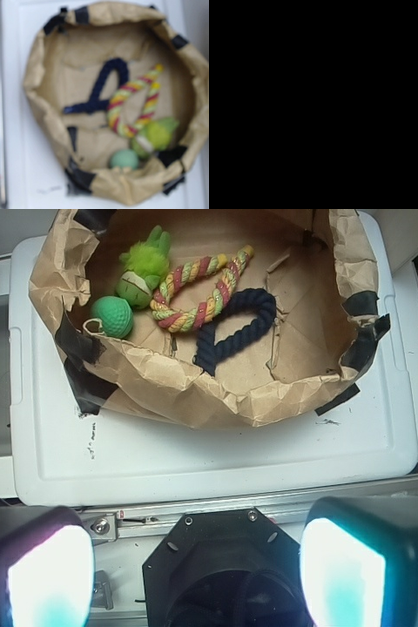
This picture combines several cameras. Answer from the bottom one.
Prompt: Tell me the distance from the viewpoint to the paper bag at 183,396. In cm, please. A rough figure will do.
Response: 18cm from the camera.

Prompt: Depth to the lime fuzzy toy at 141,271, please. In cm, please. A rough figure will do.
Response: It's about 26cm away.

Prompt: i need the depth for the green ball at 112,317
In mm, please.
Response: Its depth is about 255mm.

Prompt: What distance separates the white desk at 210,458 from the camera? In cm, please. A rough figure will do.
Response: Looks like 28cm.

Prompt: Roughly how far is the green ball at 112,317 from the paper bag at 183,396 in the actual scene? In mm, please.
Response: I'd say 128mm.

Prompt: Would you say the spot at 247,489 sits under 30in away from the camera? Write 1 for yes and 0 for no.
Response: 1

